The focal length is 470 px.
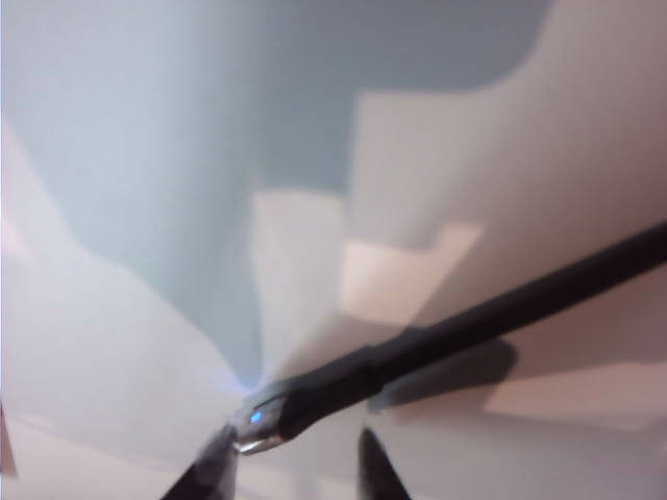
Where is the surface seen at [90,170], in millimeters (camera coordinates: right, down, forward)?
(-36, -11, 70)

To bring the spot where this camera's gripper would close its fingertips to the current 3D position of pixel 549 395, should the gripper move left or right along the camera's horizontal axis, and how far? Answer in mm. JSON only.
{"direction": "right", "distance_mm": 51}

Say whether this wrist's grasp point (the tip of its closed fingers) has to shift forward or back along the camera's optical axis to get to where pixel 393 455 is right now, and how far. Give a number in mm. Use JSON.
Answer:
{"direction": "forward", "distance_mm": 34}

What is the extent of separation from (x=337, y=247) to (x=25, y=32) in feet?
0.157

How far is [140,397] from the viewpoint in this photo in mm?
128

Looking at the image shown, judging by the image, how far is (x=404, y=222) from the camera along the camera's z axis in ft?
0.224

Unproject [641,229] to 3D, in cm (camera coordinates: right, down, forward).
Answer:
(4.0, -0.2, 6.3)

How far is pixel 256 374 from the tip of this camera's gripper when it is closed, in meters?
0.018

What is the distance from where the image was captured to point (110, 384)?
0.125 m

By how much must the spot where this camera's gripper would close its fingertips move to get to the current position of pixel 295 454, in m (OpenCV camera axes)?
(-0.004, 0.024, 0.045)

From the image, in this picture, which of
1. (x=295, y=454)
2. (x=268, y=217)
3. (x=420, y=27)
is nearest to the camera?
(x=420, y=27)

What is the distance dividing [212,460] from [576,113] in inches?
3.01

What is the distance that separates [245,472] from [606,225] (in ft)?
0.459

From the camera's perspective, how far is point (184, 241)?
78mm

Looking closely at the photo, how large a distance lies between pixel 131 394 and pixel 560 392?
105 mm

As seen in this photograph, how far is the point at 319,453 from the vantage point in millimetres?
137

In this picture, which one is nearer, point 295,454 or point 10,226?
point 10,226

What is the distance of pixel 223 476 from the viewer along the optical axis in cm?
8.3

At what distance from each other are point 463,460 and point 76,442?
130 mm

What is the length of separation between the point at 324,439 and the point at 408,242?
3.15 inches

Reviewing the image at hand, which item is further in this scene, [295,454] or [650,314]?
[295,454]

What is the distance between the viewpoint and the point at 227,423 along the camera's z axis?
131 millimetres

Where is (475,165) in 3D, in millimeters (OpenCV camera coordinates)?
(17, -10, 60)

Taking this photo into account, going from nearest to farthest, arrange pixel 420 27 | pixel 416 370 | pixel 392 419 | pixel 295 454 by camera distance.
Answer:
pixel 420 27 → pixel 416 370 → pixel 392 419 → pixel 295 454

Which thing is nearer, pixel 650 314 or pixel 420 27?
pixel 420 27

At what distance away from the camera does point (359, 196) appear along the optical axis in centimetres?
6.6

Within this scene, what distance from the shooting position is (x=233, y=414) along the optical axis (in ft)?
0.414
